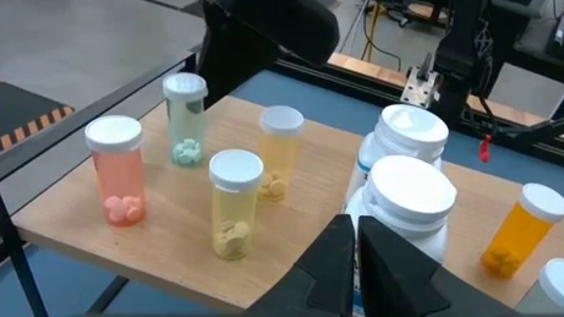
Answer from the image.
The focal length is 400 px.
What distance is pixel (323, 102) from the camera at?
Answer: Close to 69.7 cm.
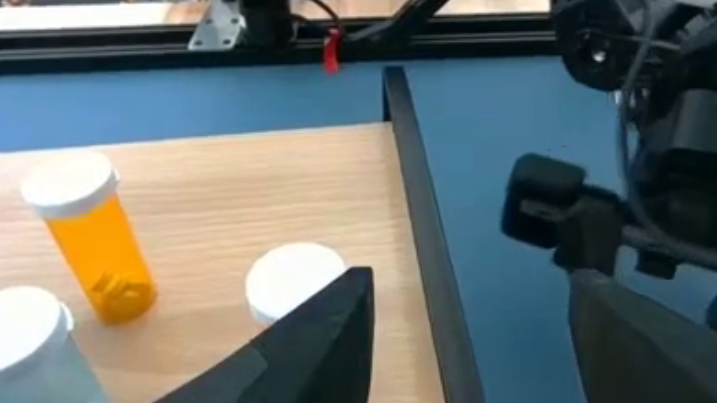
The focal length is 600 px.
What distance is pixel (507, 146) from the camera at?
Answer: Close to 53.9 cm.
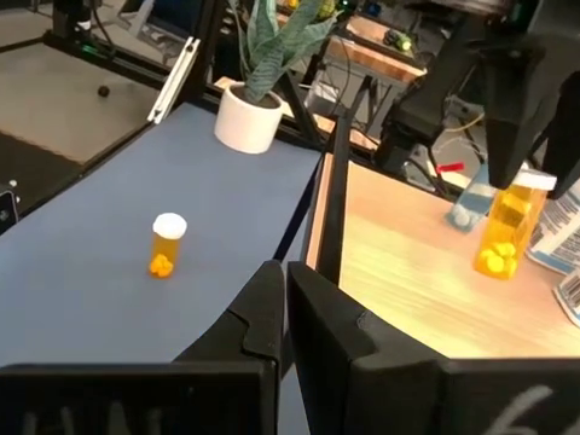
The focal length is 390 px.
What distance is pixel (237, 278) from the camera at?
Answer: Close to 39.1 cm.
